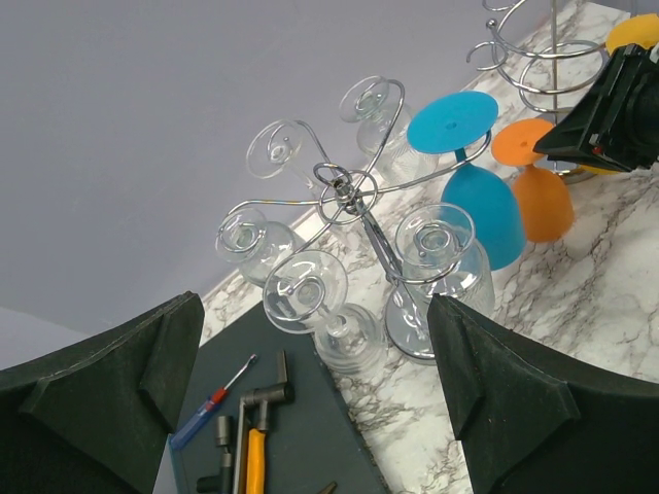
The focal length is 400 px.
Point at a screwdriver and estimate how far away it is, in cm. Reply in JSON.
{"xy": [186, 432], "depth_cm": 63.5}
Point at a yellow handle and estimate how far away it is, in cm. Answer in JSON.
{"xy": [257, 437], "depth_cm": 57.3}
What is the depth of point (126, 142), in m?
0.588
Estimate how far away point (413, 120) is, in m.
0.363
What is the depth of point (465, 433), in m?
0.109
